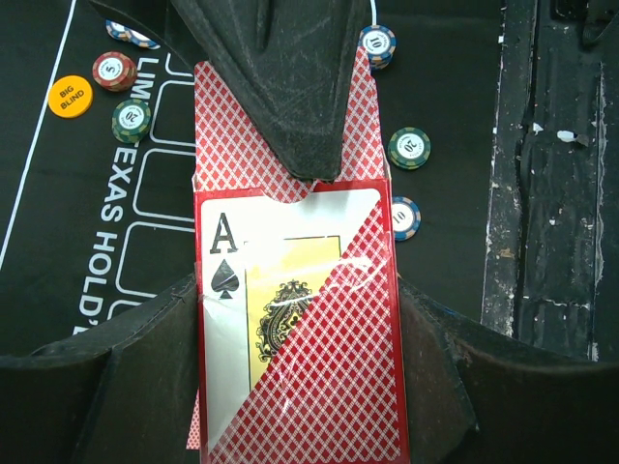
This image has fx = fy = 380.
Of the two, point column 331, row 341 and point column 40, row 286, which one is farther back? point column 40, row 286
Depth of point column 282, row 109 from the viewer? 9.5 cm
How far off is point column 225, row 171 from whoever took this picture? 12.8 cm
